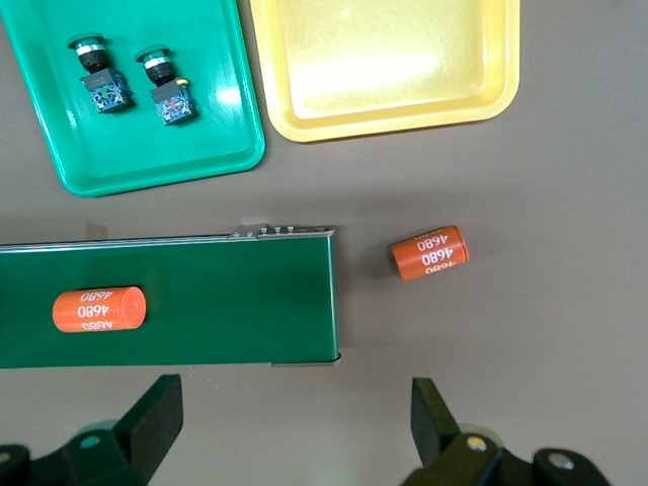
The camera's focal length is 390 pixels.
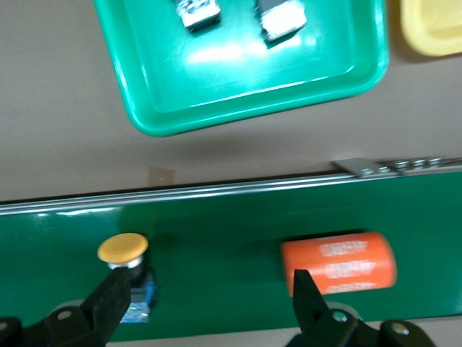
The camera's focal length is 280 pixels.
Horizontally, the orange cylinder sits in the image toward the right.
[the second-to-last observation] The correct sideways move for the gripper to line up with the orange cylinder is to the left.
